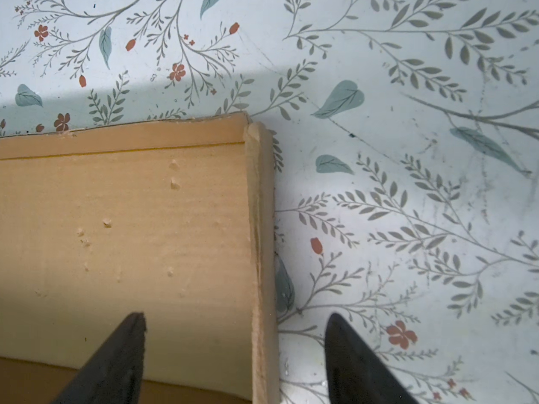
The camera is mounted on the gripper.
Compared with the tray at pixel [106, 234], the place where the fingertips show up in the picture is lower.
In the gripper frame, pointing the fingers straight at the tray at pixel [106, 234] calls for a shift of 9.4 cm to the left and 5.5 cm down.
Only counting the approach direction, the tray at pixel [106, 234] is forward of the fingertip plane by 11.2 cm.
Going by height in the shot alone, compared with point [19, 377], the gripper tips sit higher.
